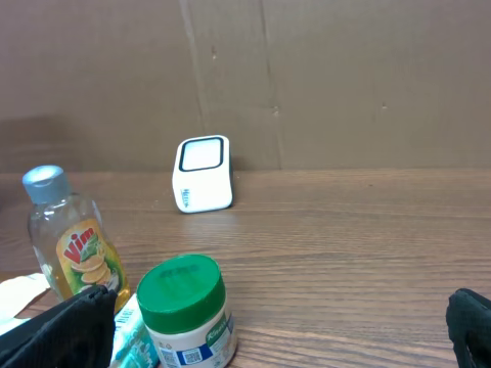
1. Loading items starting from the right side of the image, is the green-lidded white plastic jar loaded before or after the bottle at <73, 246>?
before
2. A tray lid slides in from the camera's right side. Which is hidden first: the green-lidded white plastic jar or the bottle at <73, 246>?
the green-lidded white plastic jar
